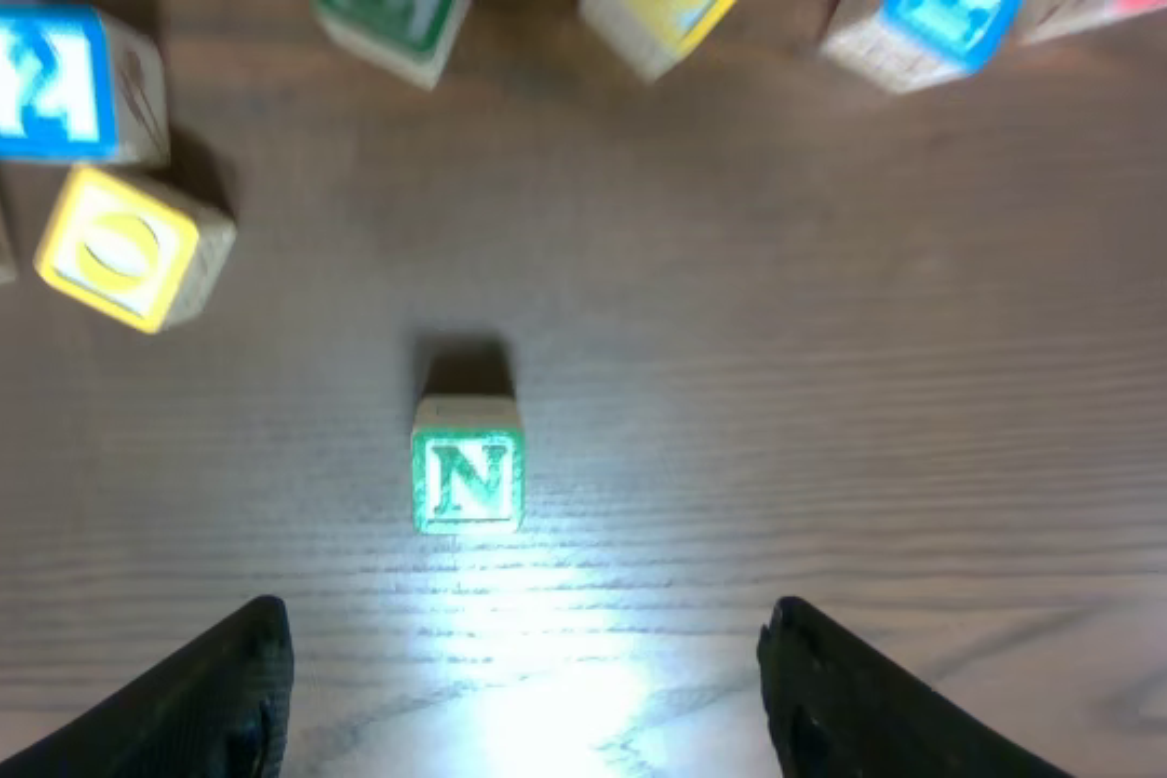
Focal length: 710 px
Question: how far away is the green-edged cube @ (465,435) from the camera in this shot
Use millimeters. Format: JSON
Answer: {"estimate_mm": 184}

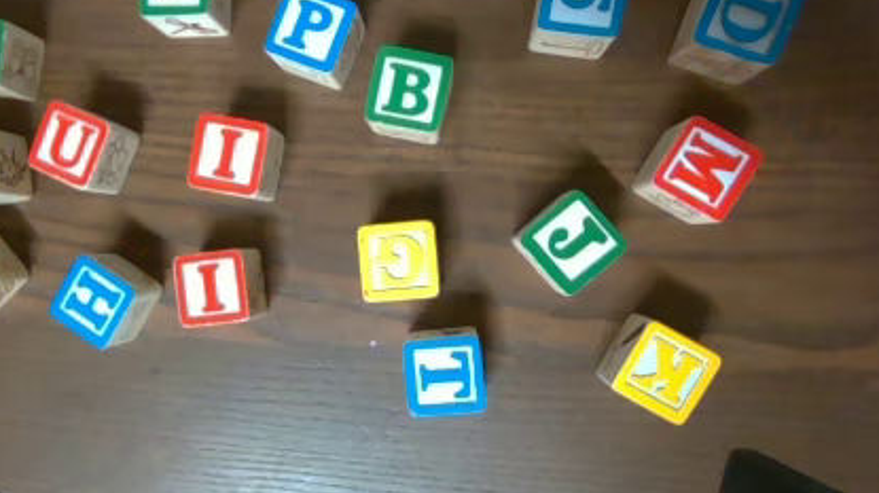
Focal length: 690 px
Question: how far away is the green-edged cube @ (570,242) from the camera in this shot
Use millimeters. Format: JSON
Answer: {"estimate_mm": 259}

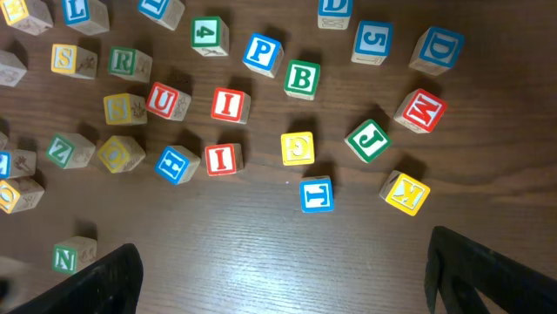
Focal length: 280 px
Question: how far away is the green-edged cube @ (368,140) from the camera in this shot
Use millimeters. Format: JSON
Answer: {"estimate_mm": 259}

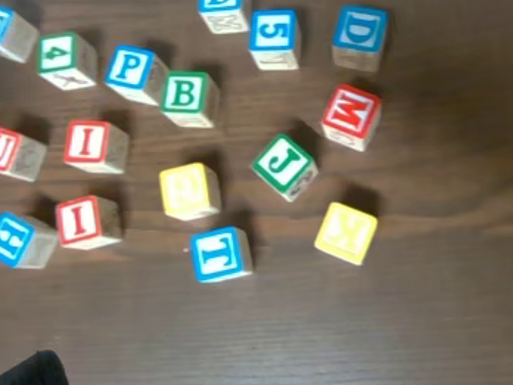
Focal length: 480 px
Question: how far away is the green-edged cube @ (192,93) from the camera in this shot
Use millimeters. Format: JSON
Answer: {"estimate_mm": 324}

